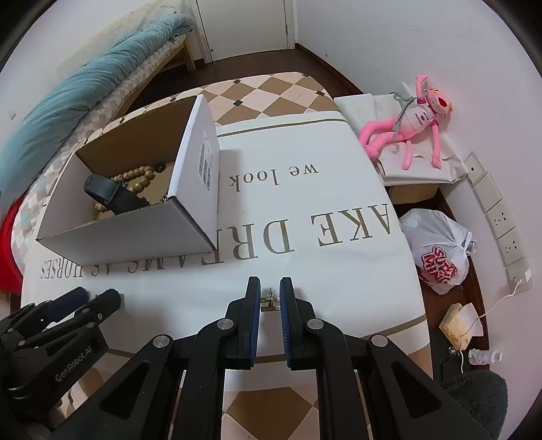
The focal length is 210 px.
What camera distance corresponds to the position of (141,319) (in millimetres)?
136

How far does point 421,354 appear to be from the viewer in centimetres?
10.4

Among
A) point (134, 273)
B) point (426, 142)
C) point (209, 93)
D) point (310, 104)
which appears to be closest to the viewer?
point (134, 273)

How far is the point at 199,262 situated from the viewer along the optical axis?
15.5 cm

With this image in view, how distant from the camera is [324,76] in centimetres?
117.3

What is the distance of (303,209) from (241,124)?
0.461 ft

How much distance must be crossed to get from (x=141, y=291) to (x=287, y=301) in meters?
0.129

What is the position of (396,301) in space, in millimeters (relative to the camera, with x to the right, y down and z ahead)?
(94, 52, 127)

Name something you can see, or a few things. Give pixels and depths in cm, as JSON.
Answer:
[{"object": "white cover", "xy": [322, 271], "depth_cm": 14.4}, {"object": "plastic bag", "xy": [440, 250], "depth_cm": 40.1}, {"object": "small gold earring", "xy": [270, 301], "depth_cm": 13.2}, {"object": "pink plush toy", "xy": [407, 122], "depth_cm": 49.4}]

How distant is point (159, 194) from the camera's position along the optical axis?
0.626 feet

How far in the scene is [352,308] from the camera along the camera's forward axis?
5.09 inches

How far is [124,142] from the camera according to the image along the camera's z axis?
0.559ft

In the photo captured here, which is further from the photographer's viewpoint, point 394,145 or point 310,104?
point 394,145

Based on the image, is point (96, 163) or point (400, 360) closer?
point (400, 360)

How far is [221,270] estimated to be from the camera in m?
0.151

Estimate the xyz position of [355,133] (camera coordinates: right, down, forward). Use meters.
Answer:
(0.276, -0.308, 0.574)

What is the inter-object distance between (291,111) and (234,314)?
0.795 ft

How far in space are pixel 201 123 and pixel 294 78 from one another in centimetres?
24.5
